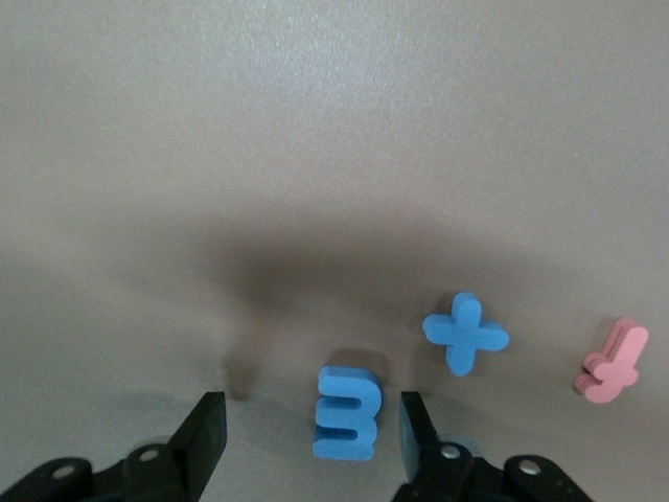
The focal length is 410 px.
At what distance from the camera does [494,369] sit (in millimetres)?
156

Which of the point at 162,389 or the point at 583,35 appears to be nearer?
the point at 583,35

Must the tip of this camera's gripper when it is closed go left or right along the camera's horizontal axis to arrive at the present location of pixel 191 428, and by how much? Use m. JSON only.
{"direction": "left", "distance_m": 0.036}

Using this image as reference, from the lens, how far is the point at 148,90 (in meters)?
0.13

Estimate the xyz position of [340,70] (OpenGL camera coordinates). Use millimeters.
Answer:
(1, 59, -129)

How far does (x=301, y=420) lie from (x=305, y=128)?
111mm

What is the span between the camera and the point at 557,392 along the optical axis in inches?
6.26

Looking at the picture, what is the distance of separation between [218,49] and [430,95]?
0.07 metres

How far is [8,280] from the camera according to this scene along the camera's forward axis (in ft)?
0.47

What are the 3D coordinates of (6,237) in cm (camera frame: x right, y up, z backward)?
(-11.6, 0.6, -14.1)

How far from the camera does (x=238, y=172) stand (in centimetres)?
13.6

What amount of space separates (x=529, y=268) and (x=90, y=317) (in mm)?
162

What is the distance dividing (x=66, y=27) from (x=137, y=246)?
0.07 metres

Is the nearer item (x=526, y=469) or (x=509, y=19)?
(x=526, y=469)

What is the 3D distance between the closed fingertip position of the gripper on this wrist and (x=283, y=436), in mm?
16

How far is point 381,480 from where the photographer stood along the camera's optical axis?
0.553 ft

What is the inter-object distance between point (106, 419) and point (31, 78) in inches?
4.95

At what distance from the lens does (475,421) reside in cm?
16.2

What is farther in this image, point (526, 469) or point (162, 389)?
point (162, 389)

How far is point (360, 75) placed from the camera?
12.9cm

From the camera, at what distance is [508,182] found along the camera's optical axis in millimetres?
138

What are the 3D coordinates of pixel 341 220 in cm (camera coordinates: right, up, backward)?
(0.1, 1.2, -14.1)

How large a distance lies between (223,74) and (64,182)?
0.07 m

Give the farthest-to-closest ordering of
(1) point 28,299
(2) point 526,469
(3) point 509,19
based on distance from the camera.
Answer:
(1) point 28,299 → (3) point 509,19 → (2) point 526,469

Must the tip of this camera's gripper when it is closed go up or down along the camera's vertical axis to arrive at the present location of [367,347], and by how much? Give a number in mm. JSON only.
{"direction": "up", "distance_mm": 27}

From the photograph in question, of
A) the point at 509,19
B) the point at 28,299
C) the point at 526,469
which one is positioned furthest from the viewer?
the point at 28,299

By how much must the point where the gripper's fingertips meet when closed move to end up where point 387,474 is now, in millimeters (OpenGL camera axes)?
(31, -29, -4)
